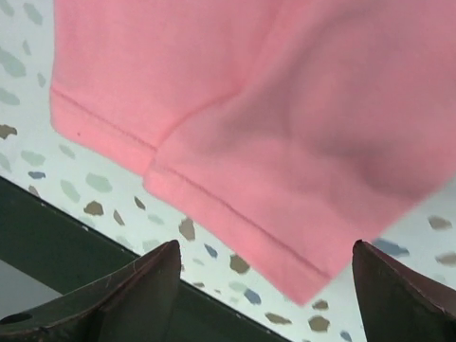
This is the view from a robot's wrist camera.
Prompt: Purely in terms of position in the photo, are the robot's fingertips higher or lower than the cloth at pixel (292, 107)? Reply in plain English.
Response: The robot's fingertips are lower in the photo.

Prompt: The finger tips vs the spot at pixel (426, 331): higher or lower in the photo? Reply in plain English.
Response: The finger tips are higher in the photo.

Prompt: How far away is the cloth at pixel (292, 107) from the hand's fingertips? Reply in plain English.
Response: Distance from the fingertips to the cloth at pixel (292, 107): 6.6 cm.

